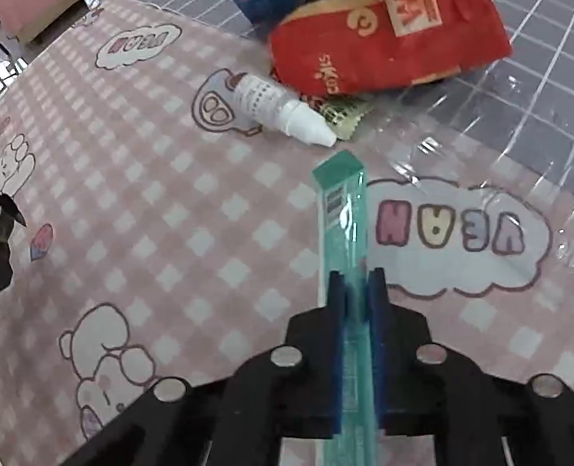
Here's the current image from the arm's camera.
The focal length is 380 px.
the spot at (231, 319)–the spot at (273, 115) distance (centimeters) ... 10.1
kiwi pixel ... no kiwi in this image
depth at the small white dropper bottle (centimeters) ... 18.2
